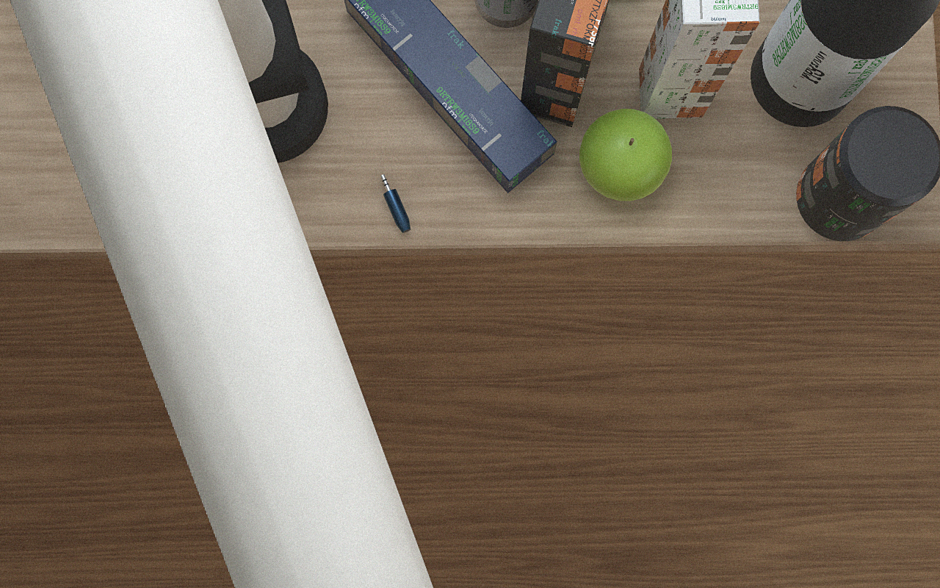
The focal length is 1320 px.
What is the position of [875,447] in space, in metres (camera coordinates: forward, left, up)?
(1.819, -0.558, -0.212)

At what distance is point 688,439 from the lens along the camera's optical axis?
182.1 cm

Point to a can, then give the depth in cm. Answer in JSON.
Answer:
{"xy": [869, 173], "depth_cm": 83.5}

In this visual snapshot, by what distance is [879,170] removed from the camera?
83.6 cm

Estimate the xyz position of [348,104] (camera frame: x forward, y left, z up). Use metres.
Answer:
(0.969, 0.089, 0.139)

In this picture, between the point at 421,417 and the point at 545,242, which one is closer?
the point at 545,242

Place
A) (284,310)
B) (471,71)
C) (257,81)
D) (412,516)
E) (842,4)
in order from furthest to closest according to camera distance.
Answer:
(412,516), (471,71), (257,81), (842,4), (284,310)

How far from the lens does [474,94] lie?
0.932 meters

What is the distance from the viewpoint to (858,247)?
3.168 feet

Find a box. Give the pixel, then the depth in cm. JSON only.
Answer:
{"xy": [693, 54], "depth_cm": 82.8}

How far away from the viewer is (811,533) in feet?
5.908

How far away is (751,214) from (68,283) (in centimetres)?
118.3

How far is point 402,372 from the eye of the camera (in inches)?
72.24

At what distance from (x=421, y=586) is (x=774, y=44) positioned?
63.6cm

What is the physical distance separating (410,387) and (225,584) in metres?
0.365

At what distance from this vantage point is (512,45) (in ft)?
3.201

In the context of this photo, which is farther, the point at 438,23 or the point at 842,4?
the point at 438,23

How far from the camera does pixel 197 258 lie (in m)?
0.326

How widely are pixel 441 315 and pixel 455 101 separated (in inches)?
36.66
